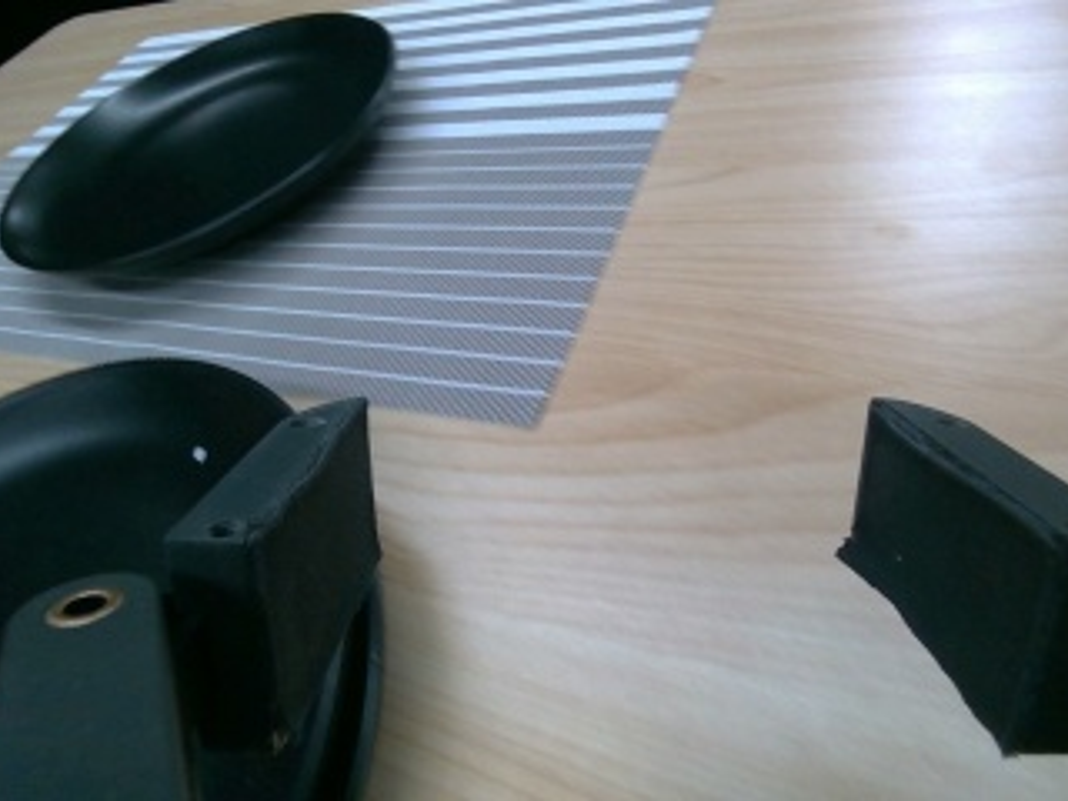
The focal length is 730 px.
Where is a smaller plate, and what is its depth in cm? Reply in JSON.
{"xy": [201, 141], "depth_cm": 39.8}
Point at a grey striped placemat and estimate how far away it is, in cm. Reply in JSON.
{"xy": [468, 251], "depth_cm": 27.9}
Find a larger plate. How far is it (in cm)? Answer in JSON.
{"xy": [18, 515], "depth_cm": 23.0}
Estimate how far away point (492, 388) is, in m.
0.23
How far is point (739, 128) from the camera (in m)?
0.28
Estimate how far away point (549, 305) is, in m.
0.25
